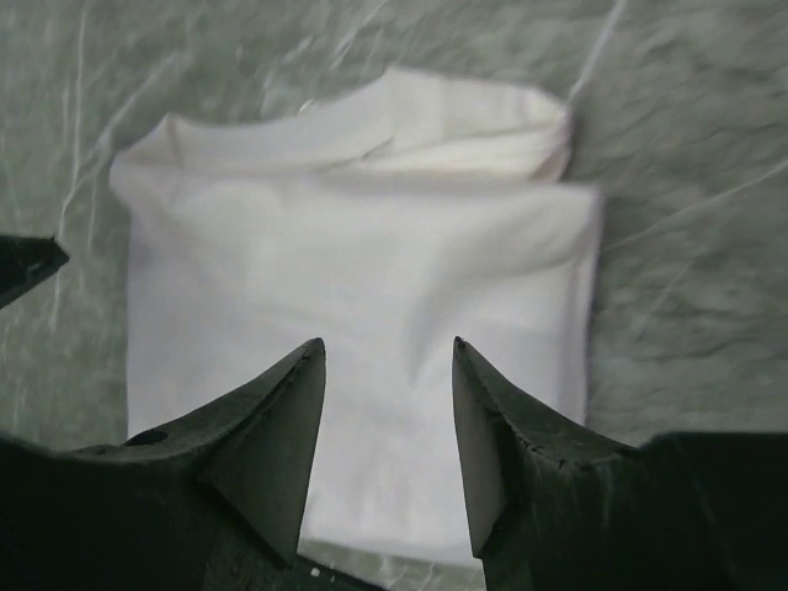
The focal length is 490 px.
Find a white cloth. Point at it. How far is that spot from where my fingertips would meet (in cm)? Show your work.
Where the fingertips would meet: at (386, 353), depth ~ 14.9 cm
White cloth: at (392, 221), depth ~ 23.4 cm
Forward = object depth - fingertip depth = 23.4 - 14.9 = 8.5 cm
Right of the fingertips ~ 0.0 cm
Down from the fingertips ~ -5.3 cm
Straight-line distance = sqrt(forward**2 + right**2 + down**2) = sqrt(8.5**2 + 0.0**2 + (-5.3)**2) = 10.0 cm
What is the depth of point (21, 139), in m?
0.34
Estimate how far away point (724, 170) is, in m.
0.18
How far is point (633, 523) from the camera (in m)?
0.04
